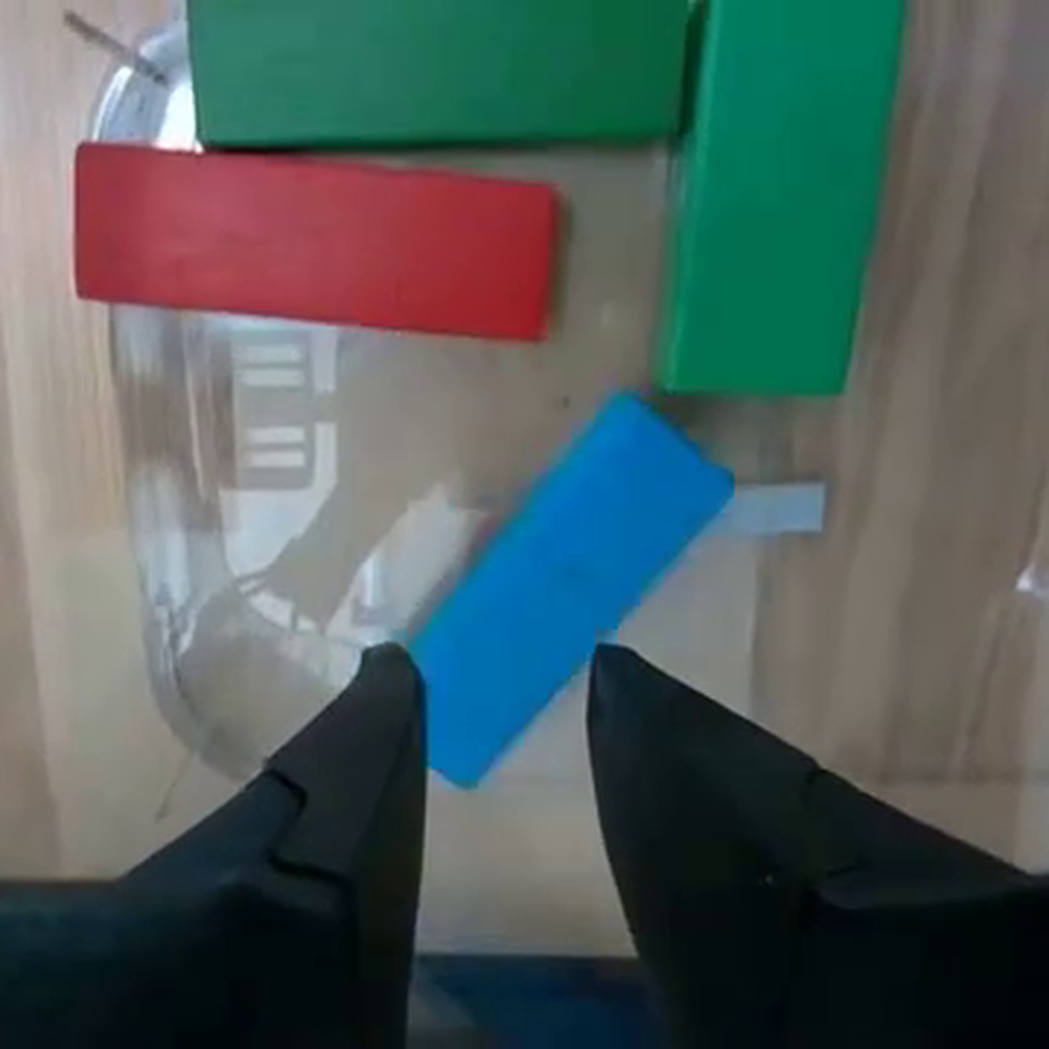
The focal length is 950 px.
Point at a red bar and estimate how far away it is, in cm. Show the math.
Pixel: (333, 243)
Opposite edges: (76, 217), (552, 263)
Size in pixels = √((552 - 76)² + (263 - 217)²) = 478 px
True size ≈ 7.5 cm
Depth = focal length · true size / size in pixels = 950 · 7.5 / 478 = 14.9 cm
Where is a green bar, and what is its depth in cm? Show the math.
Pixel: (799, 56)
Opposite edges: (684, 182), (877, 208)
Size in pixels = √((877 - 684)² + (208 - 182)²) = 195 px
True size ≈ 3.1 cm
Depth = focal length · true size / size in pixels = 950 · 3.1 / 195 = 15.1 cm
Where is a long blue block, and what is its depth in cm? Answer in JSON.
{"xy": [630, 493], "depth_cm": 16.1}
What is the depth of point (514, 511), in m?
0.18
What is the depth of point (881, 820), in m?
0.07
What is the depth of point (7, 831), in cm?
20.1
